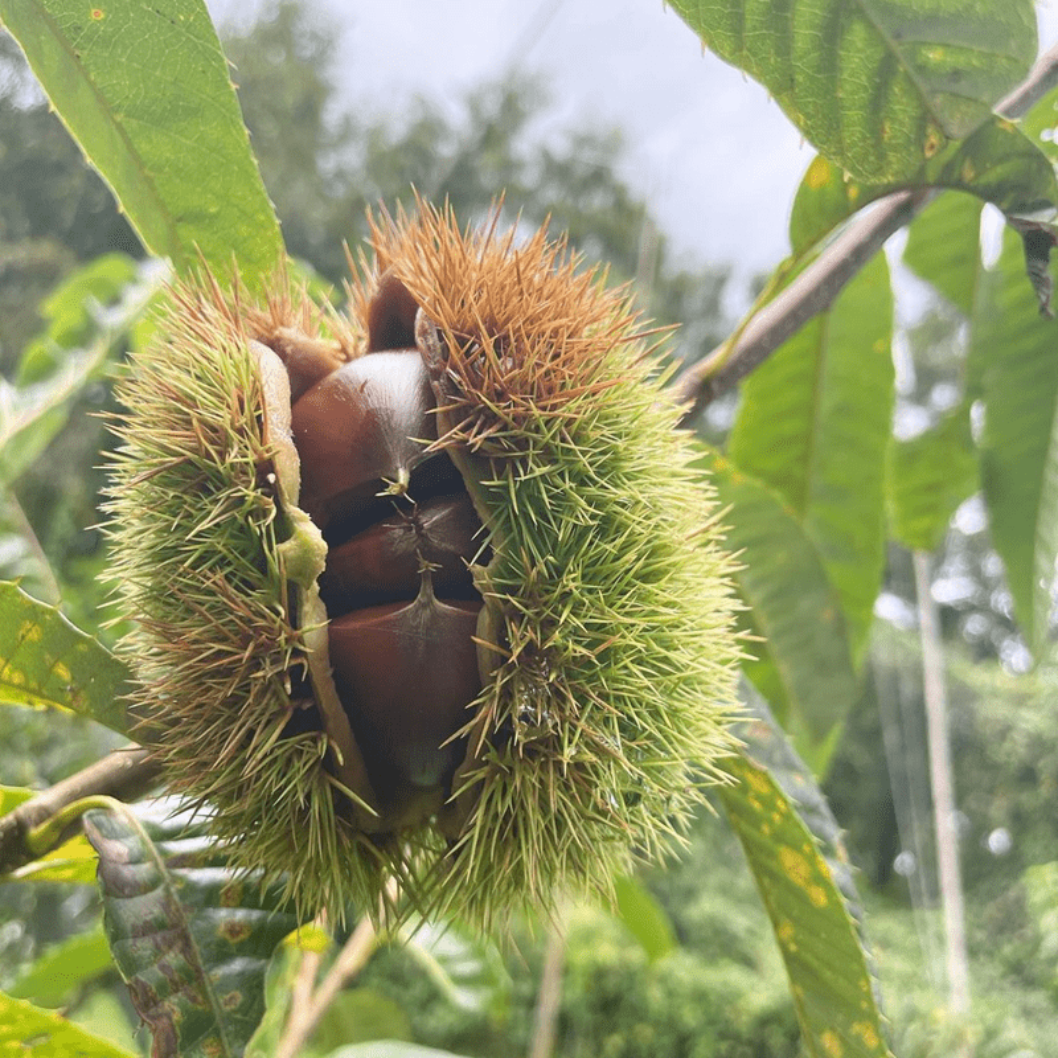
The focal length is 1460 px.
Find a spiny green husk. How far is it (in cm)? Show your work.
Pixel: (545, 585)
Edges: (281, 294), (609, 886)
Span in the image = sqrt((609 - 281)^2 + (886 - 294)^2) = 677 px
Real span: about 8.8 cm
Distance from the camera = focal length * real span / span in the image = 1460 * 8.8 / 677 = 19.0 cm
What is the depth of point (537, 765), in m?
0.185
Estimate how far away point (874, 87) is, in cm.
20.4
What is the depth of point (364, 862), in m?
0.193
